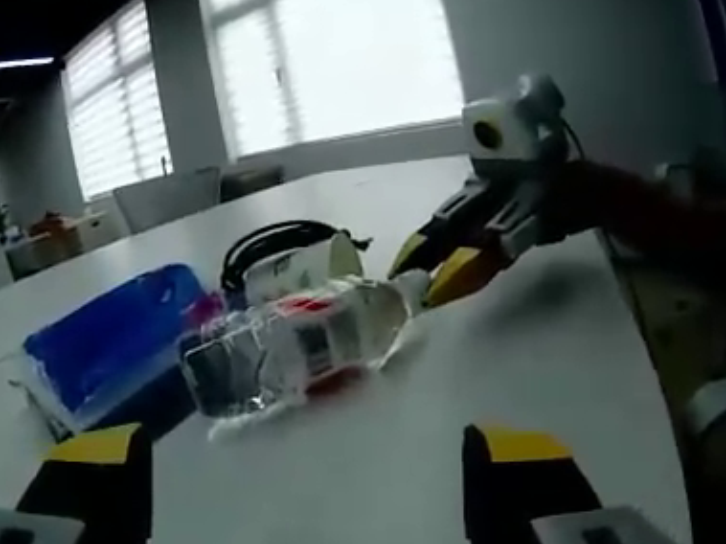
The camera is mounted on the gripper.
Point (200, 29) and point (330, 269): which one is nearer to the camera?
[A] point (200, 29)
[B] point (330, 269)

B

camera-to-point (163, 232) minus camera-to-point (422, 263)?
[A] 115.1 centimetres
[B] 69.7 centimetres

B

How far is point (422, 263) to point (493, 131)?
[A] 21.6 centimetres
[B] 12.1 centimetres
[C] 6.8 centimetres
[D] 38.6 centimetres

B

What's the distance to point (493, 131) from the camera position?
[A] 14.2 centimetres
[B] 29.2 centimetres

B

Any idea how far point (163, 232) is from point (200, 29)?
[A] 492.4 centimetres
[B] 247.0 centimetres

B

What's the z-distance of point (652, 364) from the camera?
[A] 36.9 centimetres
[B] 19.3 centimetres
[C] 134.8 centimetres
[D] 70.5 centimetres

B

